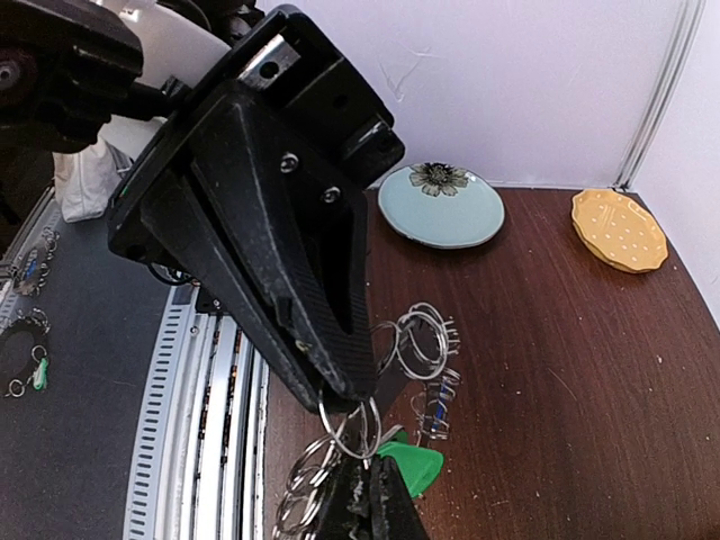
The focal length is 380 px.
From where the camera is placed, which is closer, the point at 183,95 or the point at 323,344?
the point at 323,344

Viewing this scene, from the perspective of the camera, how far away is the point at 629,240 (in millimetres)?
546

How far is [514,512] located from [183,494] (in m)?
0.344

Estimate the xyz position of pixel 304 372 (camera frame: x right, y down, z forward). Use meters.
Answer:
(-0.013, 0.023, 0.082)

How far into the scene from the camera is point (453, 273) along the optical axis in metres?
0.513

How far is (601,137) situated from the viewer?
2.046 feet

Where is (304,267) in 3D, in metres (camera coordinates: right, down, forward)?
(-0.014, 0.000, 0.088)

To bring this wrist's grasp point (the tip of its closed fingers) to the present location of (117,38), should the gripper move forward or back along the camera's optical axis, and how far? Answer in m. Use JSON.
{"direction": "back", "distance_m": 0.031}

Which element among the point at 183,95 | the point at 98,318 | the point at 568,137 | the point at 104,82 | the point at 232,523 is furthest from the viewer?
the point at 568,137

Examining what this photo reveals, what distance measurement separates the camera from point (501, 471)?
0.345m

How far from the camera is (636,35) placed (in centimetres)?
46.1

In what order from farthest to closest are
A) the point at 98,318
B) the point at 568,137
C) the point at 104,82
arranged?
the point at 568,137 → the point at 98,318 → the point at 104,82

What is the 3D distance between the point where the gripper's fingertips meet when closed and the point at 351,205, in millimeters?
81

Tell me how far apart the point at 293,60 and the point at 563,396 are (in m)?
0.445

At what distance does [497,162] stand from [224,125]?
2.190 feet

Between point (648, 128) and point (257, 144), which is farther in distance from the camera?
point (648, 128)

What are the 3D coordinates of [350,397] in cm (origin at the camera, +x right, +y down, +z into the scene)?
(-0.3, 2.9, 8.1)

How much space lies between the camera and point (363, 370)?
8.9cm

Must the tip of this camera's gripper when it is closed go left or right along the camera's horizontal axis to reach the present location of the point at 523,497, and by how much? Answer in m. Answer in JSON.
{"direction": "right", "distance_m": 0.163}

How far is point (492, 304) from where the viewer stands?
1.576 ft

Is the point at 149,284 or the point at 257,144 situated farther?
the point at 149,284

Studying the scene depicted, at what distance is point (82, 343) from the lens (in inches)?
16.75

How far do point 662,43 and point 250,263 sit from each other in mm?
790

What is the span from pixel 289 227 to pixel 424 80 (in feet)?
1.836

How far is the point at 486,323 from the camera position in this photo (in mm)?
462

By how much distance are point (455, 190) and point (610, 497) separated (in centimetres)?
50.4

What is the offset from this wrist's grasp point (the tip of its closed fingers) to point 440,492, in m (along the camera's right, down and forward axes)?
(0.074, 0.173, 0.243)
